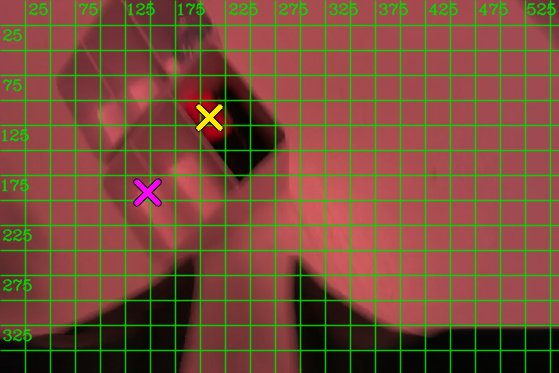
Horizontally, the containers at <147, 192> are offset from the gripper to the left.
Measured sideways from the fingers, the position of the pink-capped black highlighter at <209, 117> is 3.4 centimeters left.
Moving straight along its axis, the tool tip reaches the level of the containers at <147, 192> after 18.7 centimeters.
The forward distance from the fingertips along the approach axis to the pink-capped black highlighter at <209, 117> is 17.0 centimeters.
